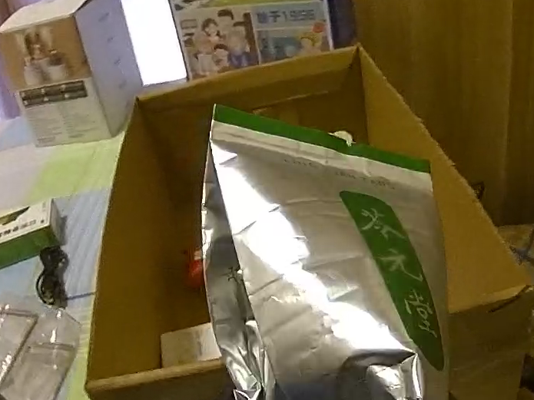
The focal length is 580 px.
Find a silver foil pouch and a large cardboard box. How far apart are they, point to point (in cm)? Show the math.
Silver foil pouch: at (325, 263), depth ≈ 12.4 cm
Large cardboard box: at (337, 90), depth ≈ 51.0 cm
Offset in the image plane ≈ 15.8 cm
Depth offset = 51.0 - 12.4 = 38.6 cm
Distance = √(offset in the image plane² + depth offset²) = √(15.8² + 38.6²) = 41.7 cm
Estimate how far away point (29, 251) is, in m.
0.525
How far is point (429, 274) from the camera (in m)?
0.131
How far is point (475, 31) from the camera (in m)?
0.826
